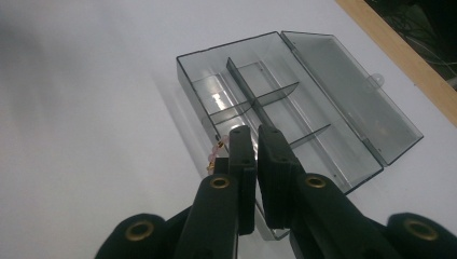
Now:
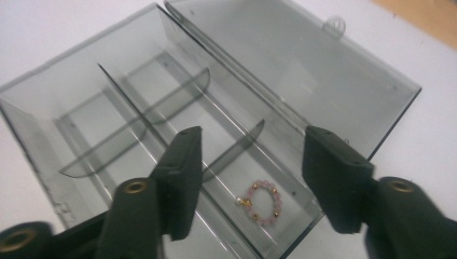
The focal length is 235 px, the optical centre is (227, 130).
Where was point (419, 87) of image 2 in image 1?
[422, 135]
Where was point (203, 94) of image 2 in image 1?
[285, 97]
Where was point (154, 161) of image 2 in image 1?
[251, 128]
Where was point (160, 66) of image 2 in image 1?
[256, 69]
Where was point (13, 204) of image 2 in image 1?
[154, 130]
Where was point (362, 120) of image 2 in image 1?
[383, 145]
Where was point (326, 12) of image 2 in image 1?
[371, 68]
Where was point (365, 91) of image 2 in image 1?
[388, 127]
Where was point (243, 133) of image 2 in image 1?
[311, 130]
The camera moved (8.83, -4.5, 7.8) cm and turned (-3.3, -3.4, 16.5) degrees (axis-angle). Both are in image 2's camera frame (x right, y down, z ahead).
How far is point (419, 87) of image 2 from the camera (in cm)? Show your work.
In image 1: (422, 135)
Lens distortion: small
With the camera's turn undone = (422, 135) rotated by (3.3, 3.4, -16.5) degrees = (439, 60)
Disparity in y = 60 - 87 = -27 px
Pixels from centre = 60 - 130 = -70 px
Depth = (focal length · move down - pixels from centre · move ahead) / disparity = (235 · (-4.5) - (-70) · 7.8) / (-27) = (-1057.5 - (-546)) / (-27) = -511.5 / (-27) = 18.9 cm
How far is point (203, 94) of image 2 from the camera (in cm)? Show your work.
In image 1: (285, 97)
Lens distortion: small
With the camera's turn undone = (285, 97) rotated by (3.3, 3.4, -16.5) degrees = (286, 65)
Disparity in x = 286 - 203 = 83 px
Pixels from centre = 286 - 227 = 59 px
Depth = (focal length · move right - pixels from centre · move ahead) / disparity = (235 · 8.83 - 59 · 7.8) / 83 = (2075.05 - 460.2) / 83 = 1614.85 / 83 = 19.5 cm
